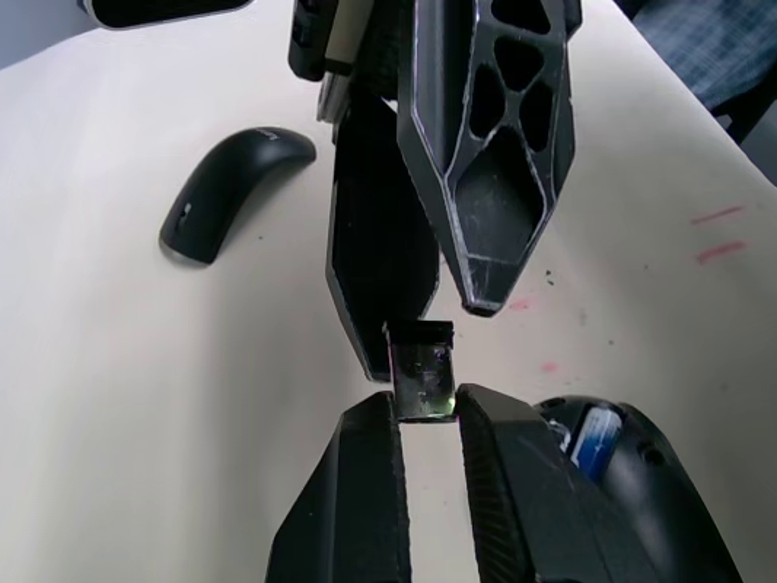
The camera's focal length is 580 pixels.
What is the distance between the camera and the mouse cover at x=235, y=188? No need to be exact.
Relative to the camera, the mouse cover at x=235, y=188 sits at a depth of 34 centimeters.
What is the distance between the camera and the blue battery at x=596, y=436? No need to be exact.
Relative to the camera, the blue battery at x=596, y=436 sits at a depth of 20 centimeters.
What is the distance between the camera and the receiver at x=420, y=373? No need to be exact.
Relative to the camera, the receiver at x=420, y=373 sits at a depth of 10 centimeters.
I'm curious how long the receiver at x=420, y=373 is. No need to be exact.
The length of the receiver at x=420, y=373 is about 2 centimeters.
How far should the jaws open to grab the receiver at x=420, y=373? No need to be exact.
From the image, the width of the receiver at x=420, y=373 is estimated at 1 centimeter.
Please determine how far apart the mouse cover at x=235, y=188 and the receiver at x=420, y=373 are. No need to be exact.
In the real scene, the mouse cover at x=235, y=188 and the receiver at x=420, y=373 are separated by 28 centimeters, point to point.
